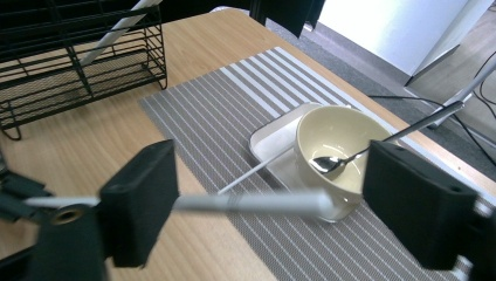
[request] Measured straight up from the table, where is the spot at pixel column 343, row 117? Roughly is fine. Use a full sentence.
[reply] Measured up from the table, the spot at pixel column 343, row 117 is at 6 cm.
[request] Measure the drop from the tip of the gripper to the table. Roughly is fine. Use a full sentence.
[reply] To bring its tips level with the table, the hand must descend 18 cm.
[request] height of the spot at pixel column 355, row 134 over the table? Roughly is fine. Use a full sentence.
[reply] Measured up from the table, the spot at pixel column 355, row 134 is at 4 cm.
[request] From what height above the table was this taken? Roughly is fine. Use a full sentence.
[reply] The camera is 27 cm above the table.
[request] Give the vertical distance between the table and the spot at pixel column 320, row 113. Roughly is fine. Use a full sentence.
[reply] Measured up from the table, the spot at pixel column 320, row 113 is at 6 cm.
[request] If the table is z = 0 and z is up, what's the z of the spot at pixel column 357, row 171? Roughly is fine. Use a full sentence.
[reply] Measured up from the table, the spot at pixel column 357, row 171 is at 2 cm.
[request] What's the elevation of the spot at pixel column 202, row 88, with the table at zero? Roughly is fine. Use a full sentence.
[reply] The spot at pixel column 202, row 88 is 0 cm above the table.
